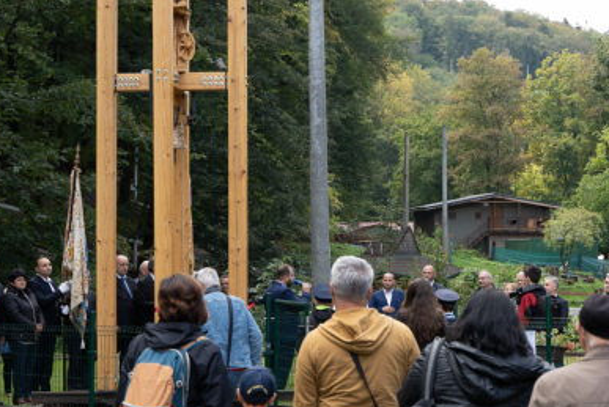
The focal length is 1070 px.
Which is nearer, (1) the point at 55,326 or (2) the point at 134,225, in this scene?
(1) the point at 55,326

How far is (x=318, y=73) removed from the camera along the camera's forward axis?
15.2 meters

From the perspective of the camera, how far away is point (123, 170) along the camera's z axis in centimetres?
3309

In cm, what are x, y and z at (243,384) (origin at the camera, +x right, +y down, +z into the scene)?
(-30, 88, 527)

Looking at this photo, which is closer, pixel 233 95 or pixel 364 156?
pixel 233 95

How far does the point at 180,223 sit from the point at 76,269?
1809mm

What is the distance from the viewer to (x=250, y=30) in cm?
3154

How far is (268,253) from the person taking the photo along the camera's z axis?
3396 cm

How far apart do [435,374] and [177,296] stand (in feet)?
5.03

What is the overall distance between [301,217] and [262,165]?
233 centimetres

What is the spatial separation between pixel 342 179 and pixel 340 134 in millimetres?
2429

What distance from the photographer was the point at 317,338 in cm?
521

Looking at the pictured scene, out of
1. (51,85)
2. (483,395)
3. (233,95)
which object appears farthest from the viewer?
(51,85)

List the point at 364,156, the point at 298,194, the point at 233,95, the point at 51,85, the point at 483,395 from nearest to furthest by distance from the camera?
the point at 483,395 < the point at 233,95 < the point at 51,85 < the point at 298,194 < the point at 364,156

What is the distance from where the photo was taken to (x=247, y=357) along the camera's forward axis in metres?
8.92

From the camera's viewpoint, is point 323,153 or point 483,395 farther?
point 323,153

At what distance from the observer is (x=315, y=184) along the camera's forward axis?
50.6 ft

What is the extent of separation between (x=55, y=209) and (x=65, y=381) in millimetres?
13240

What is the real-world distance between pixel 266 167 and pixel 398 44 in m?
14.5

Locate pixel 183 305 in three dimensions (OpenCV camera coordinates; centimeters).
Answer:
(-59, 50, 536)

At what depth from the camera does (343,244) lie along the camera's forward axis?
159 ft

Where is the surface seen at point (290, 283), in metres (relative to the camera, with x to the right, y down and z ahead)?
(-0.19, 1.10, 14.83)

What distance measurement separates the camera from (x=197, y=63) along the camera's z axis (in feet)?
99.0
